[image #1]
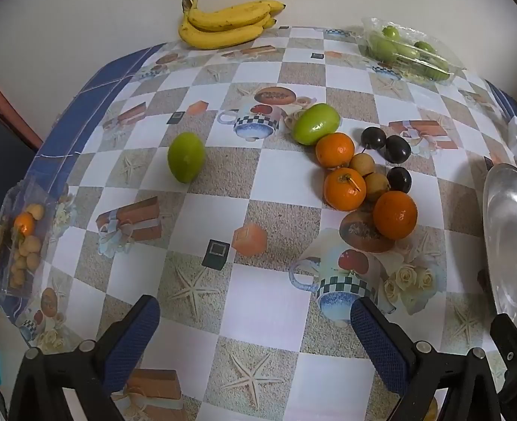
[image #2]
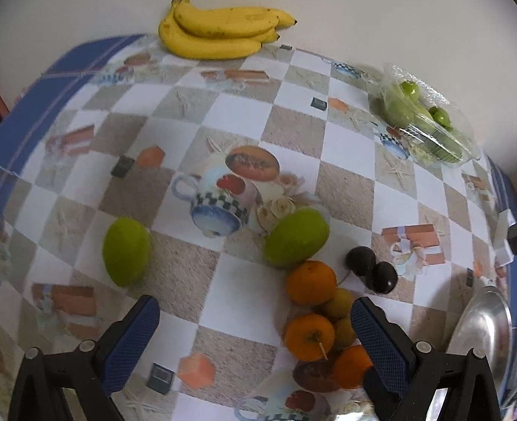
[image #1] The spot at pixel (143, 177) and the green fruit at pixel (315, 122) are 19.9 cm apart.
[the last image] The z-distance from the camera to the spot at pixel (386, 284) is 17.0 cm.
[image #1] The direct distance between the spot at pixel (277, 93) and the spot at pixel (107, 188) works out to 25.3 cm.
